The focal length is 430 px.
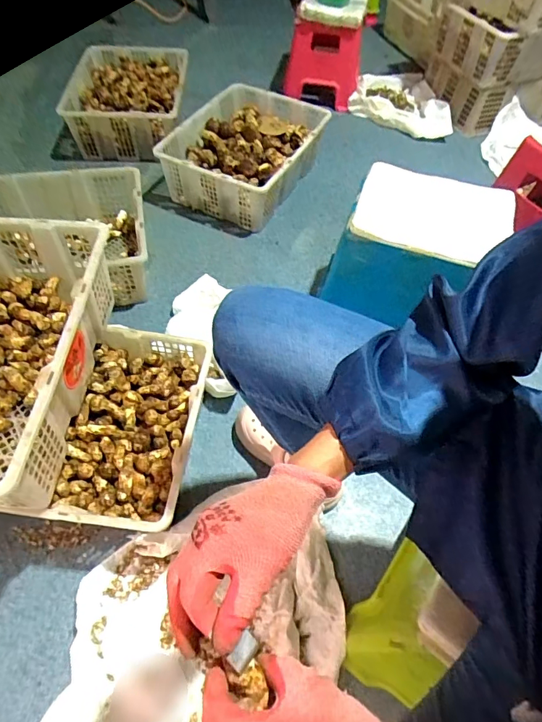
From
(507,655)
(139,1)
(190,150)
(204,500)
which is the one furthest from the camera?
(139,1)

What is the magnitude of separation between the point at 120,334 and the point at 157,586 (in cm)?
44.7

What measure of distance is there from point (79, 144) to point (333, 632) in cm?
146.4

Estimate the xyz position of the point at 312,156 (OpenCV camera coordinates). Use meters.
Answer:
(0.118, -0.590, 1.248)

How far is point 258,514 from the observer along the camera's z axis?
32.2cm

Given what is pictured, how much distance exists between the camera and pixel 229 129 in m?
1.29

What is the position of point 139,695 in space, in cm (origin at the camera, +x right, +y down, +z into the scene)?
(-19.8, 50.2, 65.1)

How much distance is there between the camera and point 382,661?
0.58 m

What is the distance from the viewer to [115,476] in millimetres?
711

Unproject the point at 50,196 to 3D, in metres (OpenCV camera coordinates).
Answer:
(-0.566, -0.422, 1.110)

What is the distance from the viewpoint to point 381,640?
56.4cm

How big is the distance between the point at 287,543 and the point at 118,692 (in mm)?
540

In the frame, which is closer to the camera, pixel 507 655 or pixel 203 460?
pixel 507 655

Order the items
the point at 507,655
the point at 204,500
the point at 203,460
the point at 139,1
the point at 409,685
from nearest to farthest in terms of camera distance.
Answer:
1. the point at 507,655
2. the point at 409,685
3. the point at 204,500
4. the point at 203,460
5. the point at 139,1

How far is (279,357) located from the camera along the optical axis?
1.393 ft

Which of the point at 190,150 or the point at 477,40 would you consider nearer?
the point at 190,150

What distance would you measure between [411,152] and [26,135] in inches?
49.68

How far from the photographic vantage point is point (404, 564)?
679mm

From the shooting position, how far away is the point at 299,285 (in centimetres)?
112.8

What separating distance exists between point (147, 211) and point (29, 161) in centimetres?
54.9

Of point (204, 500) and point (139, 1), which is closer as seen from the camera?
point (204, 500)

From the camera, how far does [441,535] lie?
376 millimetres

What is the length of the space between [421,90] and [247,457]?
1518 mm
